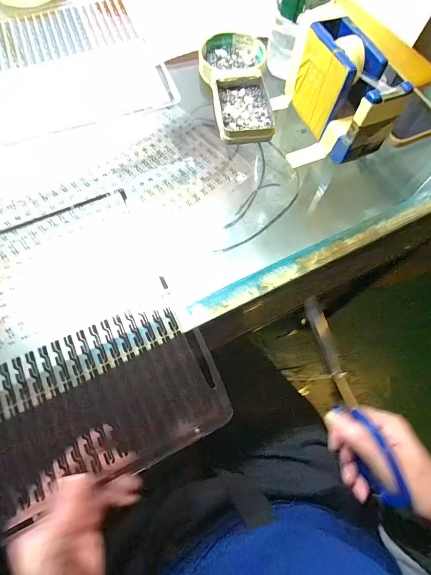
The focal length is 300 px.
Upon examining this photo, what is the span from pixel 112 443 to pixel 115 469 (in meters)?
0.02

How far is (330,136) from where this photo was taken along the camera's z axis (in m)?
0.32

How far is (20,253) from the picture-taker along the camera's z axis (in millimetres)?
274

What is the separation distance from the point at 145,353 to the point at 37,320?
0.10 meters

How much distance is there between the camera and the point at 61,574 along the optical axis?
0.615 feet

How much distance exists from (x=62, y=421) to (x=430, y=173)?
1.900ft

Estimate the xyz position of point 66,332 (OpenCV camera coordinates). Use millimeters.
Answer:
(-122, 37, 247)

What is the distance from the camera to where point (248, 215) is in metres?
0.49

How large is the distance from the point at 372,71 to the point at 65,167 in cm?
31.3

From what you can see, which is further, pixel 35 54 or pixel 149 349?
pixel 35 54

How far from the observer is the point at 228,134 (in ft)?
1.06

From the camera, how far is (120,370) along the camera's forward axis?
0.784ft

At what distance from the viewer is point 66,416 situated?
22.7 centimetres

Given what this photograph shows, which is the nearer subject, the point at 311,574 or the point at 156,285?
the point at 156,285

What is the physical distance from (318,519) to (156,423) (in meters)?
0.23

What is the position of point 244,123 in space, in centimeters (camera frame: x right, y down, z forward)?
(3.3, -18.4, 33.9)

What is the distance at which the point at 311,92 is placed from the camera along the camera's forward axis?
0.32 meters

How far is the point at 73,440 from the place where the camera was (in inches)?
8.79

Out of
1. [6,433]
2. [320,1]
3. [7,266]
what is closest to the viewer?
[6,433]

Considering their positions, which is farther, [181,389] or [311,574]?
[311,574]

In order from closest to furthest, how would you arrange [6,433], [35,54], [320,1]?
[6,433]
[320,1]
[35,54]

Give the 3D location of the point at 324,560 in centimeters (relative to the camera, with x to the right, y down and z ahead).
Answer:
(11.1, 27.8, 30.6)

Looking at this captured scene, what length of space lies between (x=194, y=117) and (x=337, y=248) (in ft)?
0.72
